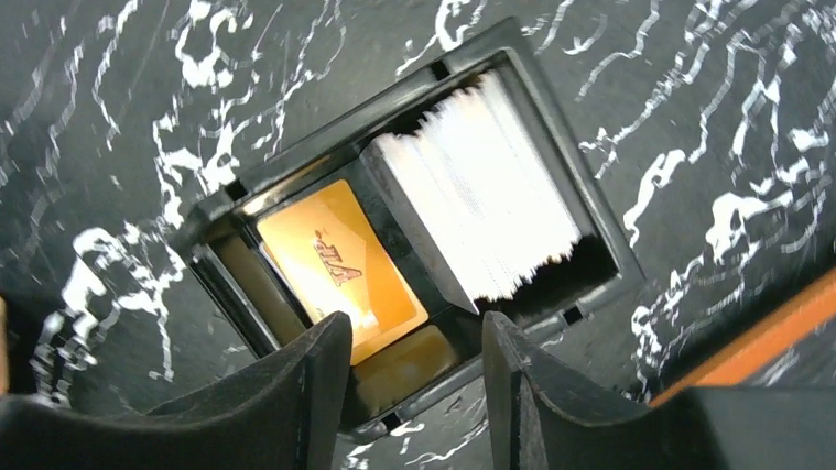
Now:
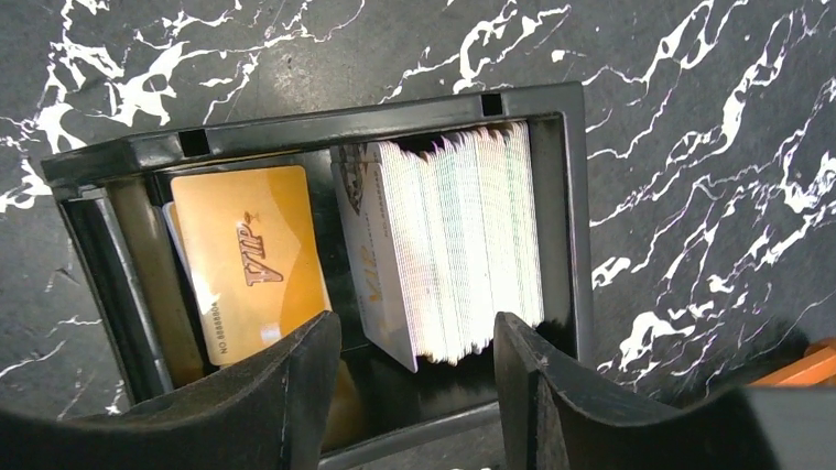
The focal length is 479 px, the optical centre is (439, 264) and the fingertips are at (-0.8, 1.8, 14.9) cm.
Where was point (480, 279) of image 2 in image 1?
[505, 218]
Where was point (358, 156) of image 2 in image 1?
[372, 155]
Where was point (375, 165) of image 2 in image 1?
[381, 157]
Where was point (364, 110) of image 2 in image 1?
[344, 117]
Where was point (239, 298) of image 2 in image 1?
[334, 298]
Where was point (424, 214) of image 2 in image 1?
[435, 181]
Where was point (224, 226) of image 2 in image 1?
[303, 246]
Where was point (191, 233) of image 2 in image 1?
[283, 260]
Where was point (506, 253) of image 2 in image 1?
[521, 191]
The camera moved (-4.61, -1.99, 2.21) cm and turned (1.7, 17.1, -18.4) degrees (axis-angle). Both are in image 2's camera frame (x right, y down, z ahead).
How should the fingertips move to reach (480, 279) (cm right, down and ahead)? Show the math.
Same point in image 1: (505, 218)
Lens distortion: small
Corrected for the turn = (505, 218) rotated by (-1.7, -17.1, 18.4) degrees = (372, 232)
Parallax in x = 372 - 480 = -108 px
Pixels from centre = 372 - 439 = -67 px
Depth = (focal length × move right - pixels from centre × move ahead) / parallax = (479 × (-4.61) - (-67) × 2.21) / (-108) = (-2208.19 - (-148.07)) / (-108) = -2060.12 / (-108) = 19.1 cm
Right of the camera = (x - centre x) × depth / focal length = (480 - 439) × 19.1 / 479 = 1.6 cm
Down from the camera = (y - centre y) × depth / focal length = (279 - 264) × 19.1 / 479 = 0.6 cm
Offset = (right, down, depth) - fingertips = (1.6, 0.6, 19.1) - (-0.8, 1.8, 14.9) = (2.4, -1.2, 4.2) cm
Between the fingers? no
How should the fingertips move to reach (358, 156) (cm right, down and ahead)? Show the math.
Same point in image 1: (372, 155)
Lens distortion: small
Corrected for the turn = (372, 155) rotated by (-1.7, -17.1, 18.4) degrees = (259, 121)
Parallax in x = 259 - 358 = -99 px
Pixels from centre = 259 - 439 = -180 px
Depth = (focal length × move right - pixels from centre × move ahead) / parallax = (479 × (-4.61) - (-180) × 2.21) / (-99) = (-2208.19 - (-397.8)) / (-99) = -1810.39 / (-99) = 18.3 cm
Right of the camera = (x - centre x) × depth / focal length = (358 - 439) × 18.3 / 479 = -3.1 cm
Down from the camera = (y - centre y) × depth / focal length = (156 - 264) × 18.3 / 479 = -4.1 cm
Offset = (right, down, depth) - fingertips = (-3.1, -4.1, 18.3) - (-0.8, 1.8, 14.9) = (-2.3, -5.9, 3.4) cm
Between the fingers? no
